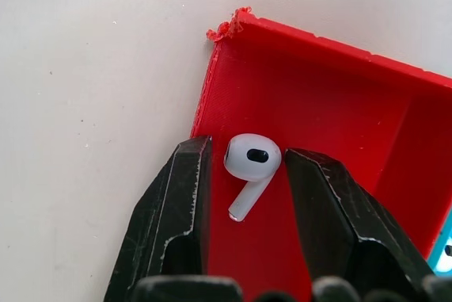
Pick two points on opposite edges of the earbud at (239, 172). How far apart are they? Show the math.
Actual size ~ 1.6 cm
Edge pixels: (224, 163), (265, 187)
Apparent size = sqrt((265 - 224)**2 + (187 - 163)**2) = 48 px
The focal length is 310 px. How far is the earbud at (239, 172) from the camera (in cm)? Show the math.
Depth = focal length * actual size / apparent size = 310 * 1.6 / 48 = 10.3 cm
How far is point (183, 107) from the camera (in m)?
0.106
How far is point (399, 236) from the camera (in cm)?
6.1
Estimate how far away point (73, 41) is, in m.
0.100
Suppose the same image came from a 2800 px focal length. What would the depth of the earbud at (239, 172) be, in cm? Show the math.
Depth = focal length * actual size / apparent size = 2800 * 1.6 / 48 = 93.3 cm
